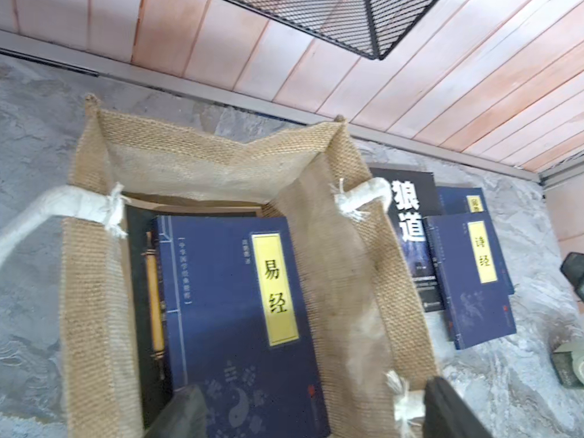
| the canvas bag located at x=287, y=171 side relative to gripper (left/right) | left |
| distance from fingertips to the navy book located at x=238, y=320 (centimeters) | 23.2 |
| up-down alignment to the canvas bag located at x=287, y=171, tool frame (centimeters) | down: 4.9 |
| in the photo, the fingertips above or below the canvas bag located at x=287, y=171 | below |
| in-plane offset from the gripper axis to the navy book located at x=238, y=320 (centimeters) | left: 6.1, down: 14.9 |
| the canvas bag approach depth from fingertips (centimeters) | 21.4 |
